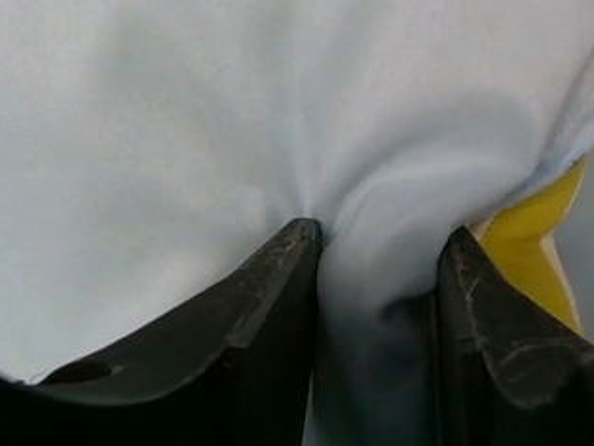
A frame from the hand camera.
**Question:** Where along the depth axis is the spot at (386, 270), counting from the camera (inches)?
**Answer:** 5.3in

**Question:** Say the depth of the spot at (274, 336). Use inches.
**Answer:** 3.9in

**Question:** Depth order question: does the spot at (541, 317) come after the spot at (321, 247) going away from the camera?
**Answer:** no

